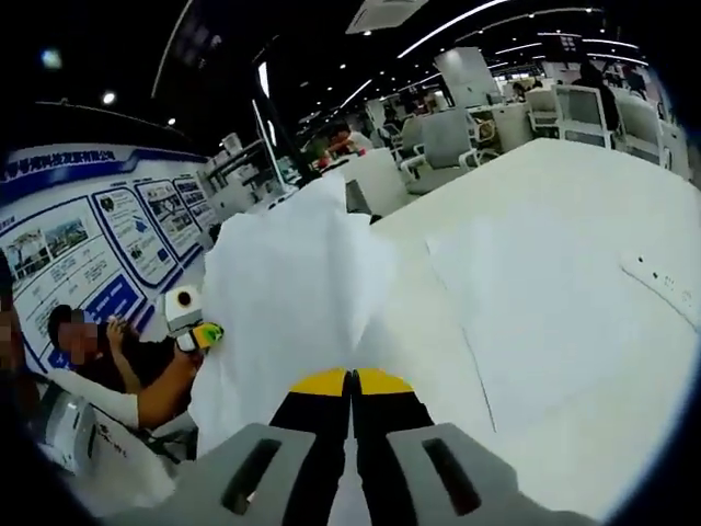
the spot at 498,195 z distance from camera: 35.9 centimeters
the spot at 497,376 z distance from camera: 14.2 centimeters
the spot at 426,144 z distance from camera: 170.5 centimeters
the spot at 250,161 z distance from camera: 397.6 centimeters
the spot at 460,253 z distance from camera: 28.8 centimeters
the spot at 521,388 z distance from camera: 12.2 centimeters
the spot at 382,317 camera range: 26.4 centimeters
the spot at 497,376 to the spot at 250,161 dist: 490.1 centimeters
